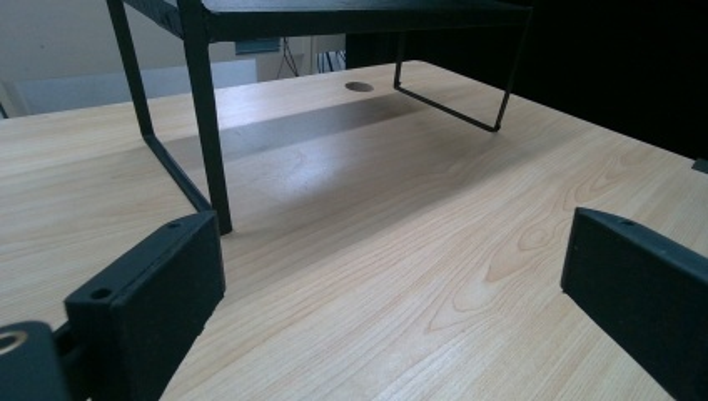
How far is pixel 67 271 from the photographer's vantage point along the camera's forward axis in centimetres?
30.1

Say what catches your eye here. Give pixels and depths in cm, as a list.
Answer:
- shelf leg [209, 126]: 28.9 cm

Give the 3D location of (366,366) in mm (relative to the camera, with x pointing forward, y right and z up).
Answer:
(257, 9, -118)

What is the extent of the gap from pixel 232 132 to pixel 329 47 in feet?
5.270

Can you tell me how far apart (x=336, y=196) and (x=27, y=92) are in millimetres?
1642

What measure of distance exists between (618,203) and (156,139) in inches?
24.95

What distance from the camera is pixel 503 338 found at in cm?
28.8

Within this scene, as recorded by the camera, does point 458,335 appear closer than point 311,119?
Yes

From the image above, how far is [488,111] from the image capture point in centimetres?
74.4

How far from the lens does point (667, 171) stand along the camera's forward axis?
0.588 m

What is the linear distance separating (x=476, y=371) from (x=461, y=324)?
4.1 cm

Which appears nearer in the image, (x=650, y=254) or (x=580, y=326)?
(x=650, y=254)

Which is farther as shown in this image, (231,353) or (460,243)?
(460,243)

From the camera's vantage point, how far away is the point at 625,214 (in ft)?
1.525

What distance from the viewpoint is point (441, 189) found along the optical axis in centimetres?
47.0

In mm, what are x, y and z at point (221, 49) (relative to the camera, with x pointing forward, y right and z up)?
(1690, -623, 710)

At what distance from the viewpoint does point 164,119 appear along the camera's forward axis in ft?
1.847

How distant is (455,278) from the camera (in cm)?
34.0
